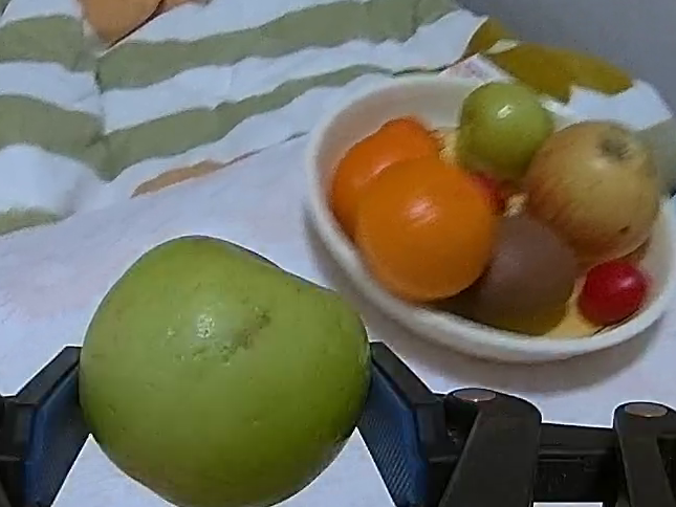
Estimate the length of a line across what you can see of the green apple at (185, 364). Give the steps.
Actual size ≈ 4.7 cm
Endpoints: (92, 319), (344, 441)
Size in the image = √((344 - 92)² + (441 - 319)²) = 280 px
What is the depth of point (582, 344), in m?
0.298
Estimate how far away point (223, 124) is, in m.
0.750
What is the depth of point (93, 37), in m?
0.837
